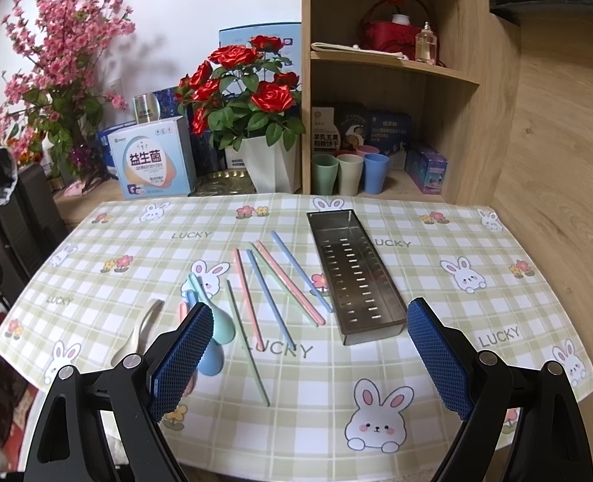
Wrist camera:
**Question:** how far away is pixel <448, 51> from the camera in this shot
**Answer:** Roughly 53 centimetres.

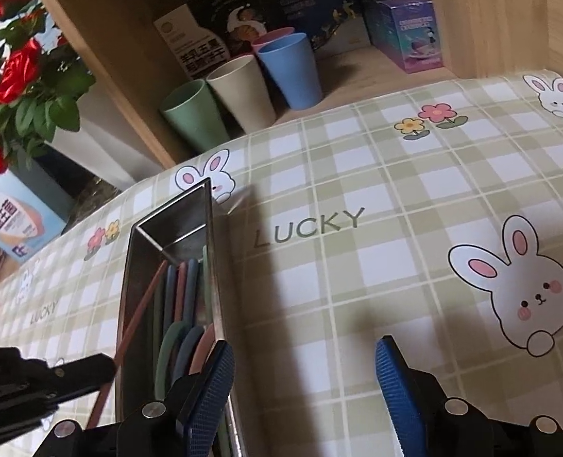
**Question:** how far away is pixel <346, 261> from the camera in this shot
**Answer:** Roughly 22 centimetres.

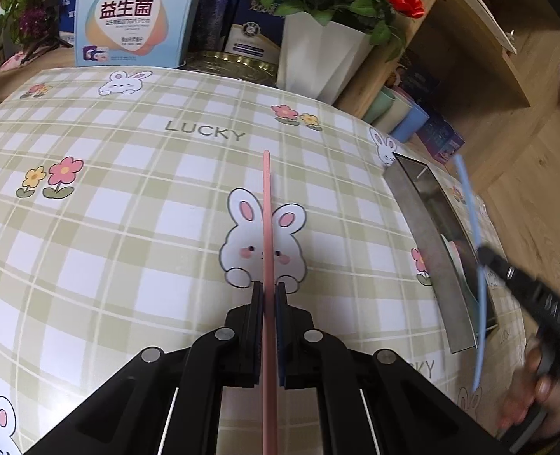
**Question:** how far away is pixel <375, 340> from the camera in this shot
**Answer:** Roughly 18 centimetres.

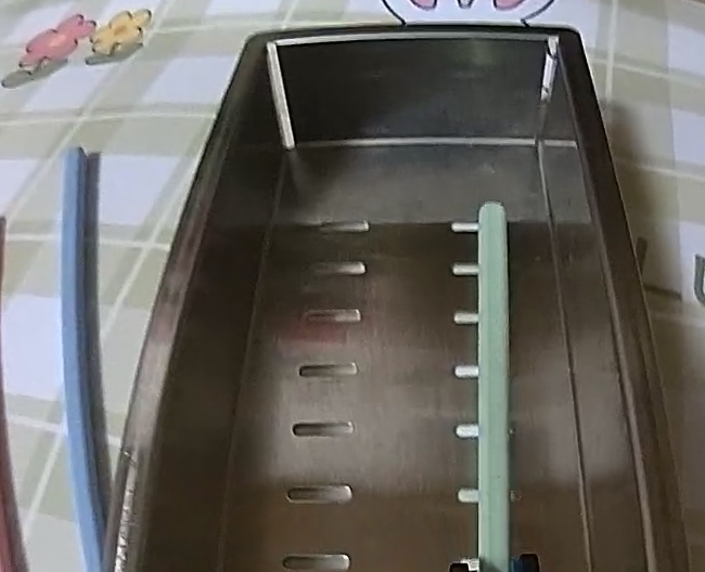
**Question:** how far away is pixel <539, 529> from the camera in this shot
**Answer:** Roughly 13 centimetres.

